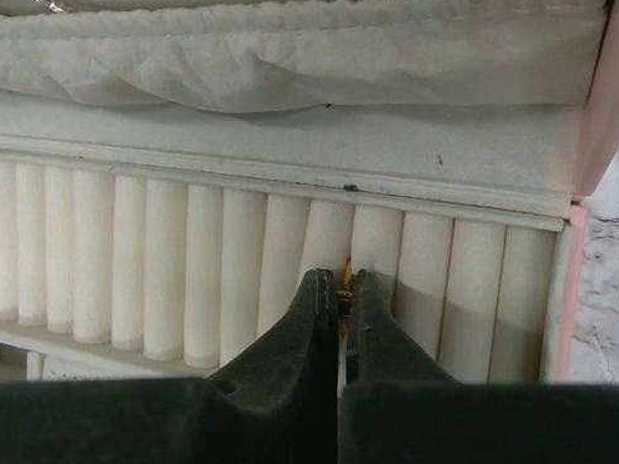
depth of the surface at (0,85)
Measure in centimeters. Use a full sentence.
Looking through the camera, the surface at (0,85) is about 13.0 cm away.
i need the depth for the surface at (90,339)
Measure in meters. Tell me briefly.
The surface at (90,339) is at a depth of 0.186 m.
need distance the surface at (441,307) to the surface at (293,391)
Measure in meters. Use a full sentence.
The vector from the surface at (441,307) to the surface at (293,391) has a length of 0.076 m.
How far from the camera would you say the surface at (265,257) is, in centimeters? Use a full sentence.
From the viewpoint of this photo, the surface at (265,257) is 15.7 cm away.
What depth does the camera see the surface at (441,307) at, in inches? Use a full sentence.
The distance from the camera to the surface at (441,307) is 5.4 in.
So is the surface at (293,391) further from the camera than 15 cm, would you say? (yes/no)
no
